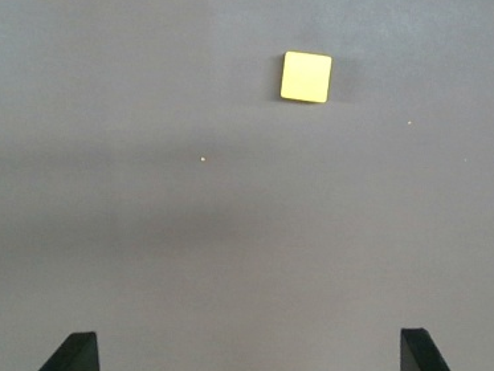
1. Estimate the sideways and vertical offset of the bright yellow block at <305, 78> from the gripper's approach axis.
The gripper should go 1.5 inches right and 3.7 inches up.
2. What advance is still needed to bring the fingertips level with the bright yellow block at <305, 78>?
Around 15.7 inches forward.
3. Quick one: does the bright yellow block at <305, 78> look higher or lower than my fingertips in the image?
In the image, the bright yellow block at <305, 78> appears higher than the fingertips.
